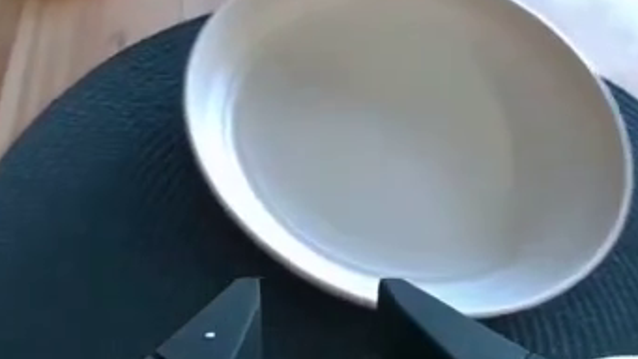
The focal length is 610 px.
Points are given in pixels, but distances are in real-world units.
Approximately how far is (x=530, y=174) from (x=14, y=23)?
0.265 meters

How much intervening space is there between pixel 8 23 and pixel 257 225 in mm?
179

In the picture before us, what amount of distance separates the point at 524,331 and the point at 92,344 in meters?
0.172

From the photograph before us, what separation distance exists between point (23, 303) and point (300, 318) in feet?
0.350

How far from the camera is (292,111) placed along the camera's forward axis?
29.0 cm

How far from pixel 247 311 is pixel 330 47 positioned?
242 millimetres

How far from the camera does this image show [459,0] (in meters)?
0.327

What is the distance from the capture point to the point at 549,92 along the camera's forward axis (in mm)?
310

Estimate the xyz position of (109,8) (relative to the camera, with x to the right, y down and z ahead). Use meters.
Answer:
(-0.111, -0.091, 0.315)

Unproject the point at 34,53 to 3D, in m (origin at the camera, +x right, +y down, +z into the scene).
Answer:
(-0.141, -0.062, 0.290)

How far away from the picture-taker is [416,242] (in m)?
0.264

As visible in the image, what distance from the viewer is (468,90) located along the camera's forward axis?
0.318 metres

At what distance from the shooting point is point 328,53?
0.313 metres

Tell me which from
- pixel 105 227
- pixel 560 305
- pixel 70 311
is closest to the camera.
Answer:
pixel 70 311

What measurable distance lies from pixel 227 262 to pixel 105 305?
5.1 cm

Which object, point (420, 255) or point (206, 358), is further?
point (420, 255)

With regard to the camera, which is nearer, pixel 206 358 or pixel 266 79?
pixel 206 358

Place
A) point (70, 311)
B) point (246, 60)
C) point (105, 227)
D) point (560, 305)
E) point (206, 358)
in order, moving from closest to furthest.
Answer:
point (206, 358)
point (70, 311)
point (105, 227)
point (560, 305)
point (246, 60)

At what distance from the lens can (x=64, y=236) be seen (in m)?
0.239

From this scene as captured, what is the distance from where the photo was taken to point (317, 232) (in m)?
0.255

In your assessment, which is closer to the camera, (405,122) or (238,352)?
(238,352)

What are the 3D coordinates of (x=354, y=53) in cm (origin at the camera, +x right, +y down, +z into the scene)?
(1.7, -6.5, 31.7)

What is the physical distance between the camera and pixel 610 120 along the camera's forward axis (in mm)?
290
